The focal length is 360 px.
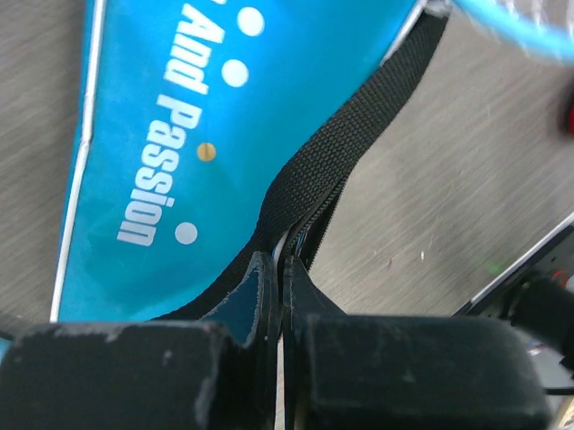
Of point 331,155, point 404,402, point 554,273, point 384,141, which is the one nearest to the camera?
point 404,402

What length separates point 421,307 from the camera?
0.329 metres

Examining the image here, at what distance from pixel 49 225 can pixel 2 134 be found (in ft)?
0.153

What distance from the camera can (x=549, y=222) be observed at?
0.376m

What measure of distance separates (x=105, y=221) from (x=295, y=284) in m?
0.128

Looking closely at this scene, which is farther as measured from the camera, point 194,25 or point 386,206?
point 386,206

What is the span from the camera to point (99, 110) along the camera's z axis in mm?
169

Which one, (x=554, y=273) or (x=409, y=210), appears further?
(x=554, y=273)

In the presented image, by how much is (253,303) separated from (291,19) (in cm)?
16.1

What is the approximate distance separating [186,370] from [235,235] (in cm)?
18.9

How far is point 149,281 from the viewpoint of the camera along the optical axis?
206 mm

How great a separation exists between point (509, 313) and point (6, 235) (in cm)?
43.0

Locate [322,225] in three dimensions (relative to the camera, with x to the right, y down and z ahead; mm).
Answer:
(15, 4, 156)

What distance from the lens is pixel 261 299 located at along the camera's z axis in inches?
3.69

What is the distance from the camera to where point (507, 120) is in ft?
0.962

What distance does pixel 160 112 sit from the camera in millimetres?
180

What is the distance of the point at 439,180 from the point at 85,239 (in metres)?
0.250

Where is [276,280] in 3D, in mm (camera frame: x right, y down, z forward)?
(-3, 21, 113)

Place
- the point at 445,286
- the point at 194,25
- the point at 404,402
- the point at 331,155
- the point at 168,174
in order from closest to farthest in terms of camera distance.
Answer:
the point at 404,402 → the point at 331,155 → the point at 194,25 → the point at 168,174 → the point at 445,286

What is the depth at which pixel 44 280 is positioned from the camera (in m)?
0.184

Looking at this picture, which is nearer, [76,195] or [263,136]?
[76,195]

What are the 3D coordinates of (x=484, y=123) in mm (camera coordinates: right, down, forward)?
(157, -73, 283)

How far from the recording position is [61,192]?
0.571 feet
